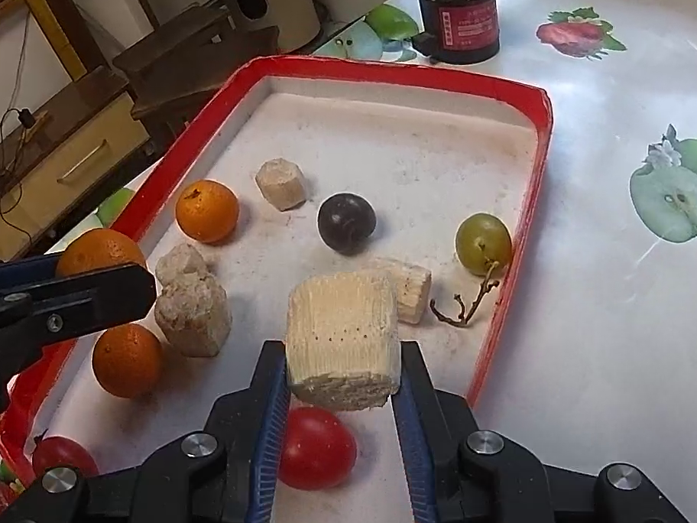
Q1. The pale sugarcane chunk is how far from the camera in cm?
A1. 10.8

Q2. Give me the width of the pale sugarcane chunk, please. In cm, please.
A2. 2.8

